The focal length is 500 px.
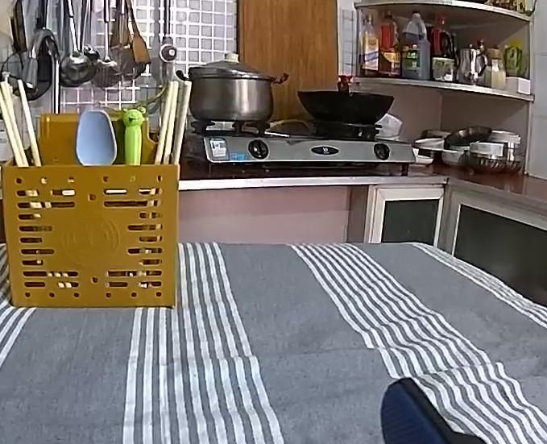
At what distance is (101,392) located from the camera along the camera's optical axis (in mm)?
283

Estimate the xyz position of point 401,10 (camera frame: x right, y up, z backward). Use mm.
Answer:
(558, 858, -1880)

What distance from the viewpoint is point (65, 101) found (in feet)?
4.691

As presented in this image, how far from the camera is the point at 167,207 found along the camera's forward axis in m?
0.415

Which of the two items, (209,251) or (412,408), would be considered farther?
(209,251)

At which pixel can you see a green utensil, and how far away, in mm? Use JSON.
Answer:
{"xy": [134, 136], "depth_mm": 446}

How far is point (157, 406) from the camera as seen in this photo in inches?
10.97

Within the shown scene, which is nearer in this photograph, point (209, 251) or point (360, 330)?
point (360, 330)

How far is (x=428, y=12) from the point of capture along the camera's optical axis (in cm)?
184.9

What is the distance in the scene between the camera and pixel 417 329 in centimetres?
39.8

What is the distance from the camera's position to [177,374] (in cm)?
31.4

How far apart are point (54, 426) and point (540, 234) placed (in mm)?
1343

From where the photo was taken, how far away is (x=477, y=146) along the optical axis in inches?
68.61

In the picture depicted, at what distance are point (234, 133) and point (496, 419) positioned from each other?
1162 mm

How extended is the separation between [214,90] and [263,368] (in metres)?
1.127

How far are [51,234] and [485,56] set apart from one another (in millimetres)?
1861

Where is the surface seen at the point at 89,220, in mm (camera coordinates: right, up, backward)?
(-154, 2, -398)

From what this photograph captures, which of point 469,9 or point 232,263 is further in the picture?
point 469,9
